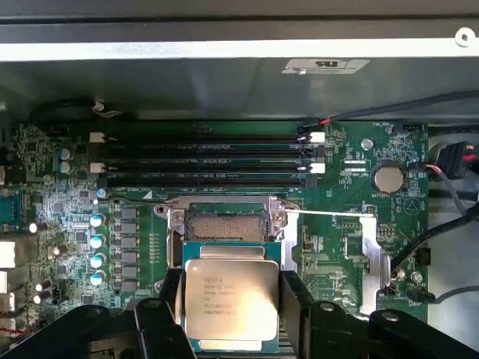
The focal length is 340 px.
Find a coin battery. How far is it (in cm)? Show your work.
Position in the image: (388, 178)
Edges: (371, 177), (406, 177)
Size in pixels = 406 − 371 = 35 px
Actual size ≈ 2.5 cm
Distance = focal length × actual size / size in pixels = 340 × 2.5 / 35 = 24.3 cm
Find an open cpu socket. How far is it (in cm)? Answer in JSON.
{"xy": [227, 225], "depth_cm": 23.8}
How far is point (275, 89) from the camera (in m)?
0.17
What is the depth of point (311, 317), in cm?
9.7
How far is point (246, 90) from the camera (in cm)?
17.1
